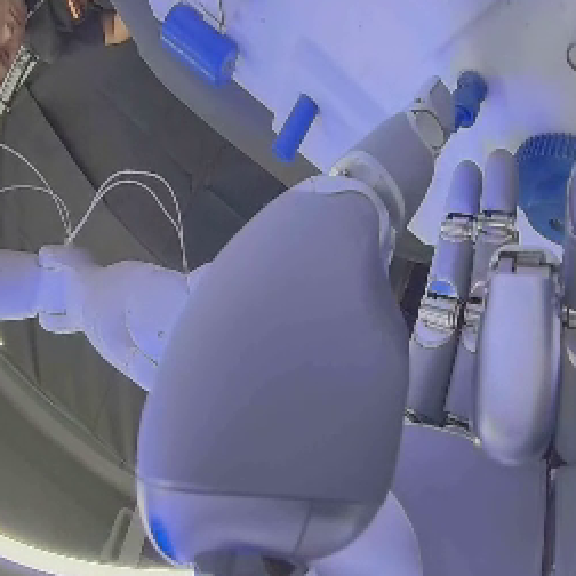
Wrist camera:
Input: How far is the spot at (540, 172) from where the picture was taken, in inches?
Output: 4 inches.
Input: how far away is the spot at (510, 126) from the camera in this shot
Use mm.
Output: 106 millimeters.
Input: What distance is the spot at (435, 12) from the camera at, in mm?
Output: 81 millimeters.
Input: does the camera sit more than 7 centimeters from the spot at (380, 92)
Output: Yep.
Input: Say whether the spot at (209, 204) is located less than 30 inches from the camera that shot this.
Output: Nope.
